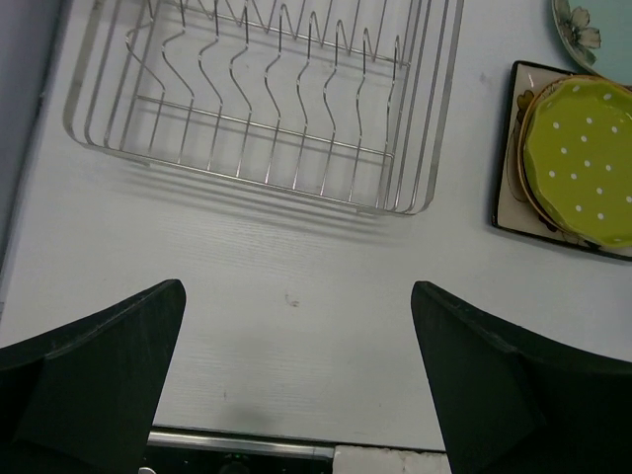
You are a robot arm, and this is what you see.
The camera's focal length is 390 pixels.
> What's the length of the vector from pixel x=245, y=112 to pixel x=520, y=132?
[1] 12.0 inches
[2] 6.8 inches
1
> Give me the depth of pixel x=500, y=31.
[1] 27.3 inches
[2] 39.6 inches
[3] 18.8 inches
3
> Estimate how far pixel x=294, y=37 lies from pixel x=92, y=287 in the physical scene.
[1] 13.8 inches
[2] 9.0 inches
1
> Checking: how far is pixel x=92, y=287 from my camera right now?
[1] 15.3 inches
[2] 32.0 inches
1
> Please tell me the depth of pixel x=527, y=266 as seen from the camera.
[1] 11.9 inches
[2] 26.5 inches
[3] 8.0 inches
[4] 17.7 inches
4
> 7 inches: is pixel x=68, y=101 farther than that from the camera?
[1] No
[2] Yes
2
